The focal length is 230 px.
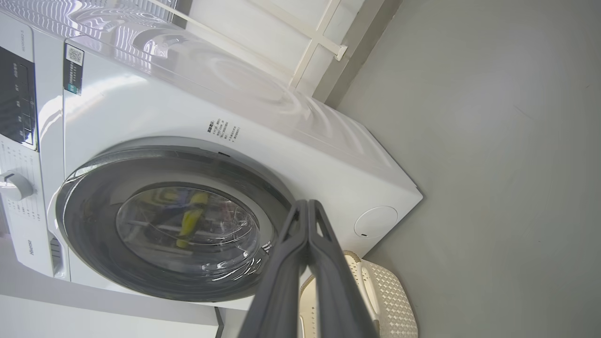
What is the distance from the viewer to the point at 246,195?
0.392 meters

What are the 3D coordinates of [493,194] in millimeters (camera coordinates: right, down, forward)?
(345, 46, 400)

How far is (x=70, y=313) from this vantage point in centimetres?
121.3

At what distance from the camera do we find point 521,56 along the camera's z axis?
1.401 ft

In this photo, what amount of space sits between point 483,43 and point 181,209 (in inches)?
29.95

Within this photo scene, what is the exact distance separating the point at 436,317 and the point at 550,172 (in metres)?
0.314

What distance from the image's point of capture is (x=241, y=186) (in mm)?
376

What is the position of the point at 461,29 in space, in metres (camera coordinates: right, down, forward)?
(0.424, -0.367, 0.587)

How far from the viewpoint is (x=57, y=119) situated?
324 millimetres

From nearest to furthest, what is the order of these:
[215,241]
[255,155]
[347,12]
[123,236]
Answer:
[255,155] < [123,236] < [215,241] < [347,12]

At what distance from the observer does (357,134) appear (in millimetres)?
618

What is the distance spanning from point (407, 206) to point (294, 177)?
26.7 cm

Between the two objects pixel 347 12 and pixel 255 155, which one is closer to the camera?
pixel 255 155

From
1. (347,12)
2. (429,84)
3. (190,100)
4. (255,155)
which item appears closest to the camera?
(190,100)

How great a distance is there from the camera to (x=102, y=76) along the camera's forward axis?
30.1 centimetres

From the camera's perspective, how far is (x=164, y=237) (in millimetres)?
500

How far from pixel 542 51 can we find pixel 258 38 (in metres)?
0.947

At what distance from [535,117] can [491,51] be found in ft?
0.676

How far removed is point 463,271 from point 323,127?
38.1 cm

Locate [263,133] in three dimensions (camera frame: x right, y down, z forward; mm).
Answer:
(-58, -56, 369)

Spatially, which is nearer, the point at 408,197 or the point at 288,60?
the point at 408,197

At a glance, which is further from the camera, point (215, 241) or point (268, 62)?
point (268, 62)

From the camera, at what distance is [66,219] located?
35.4 cm
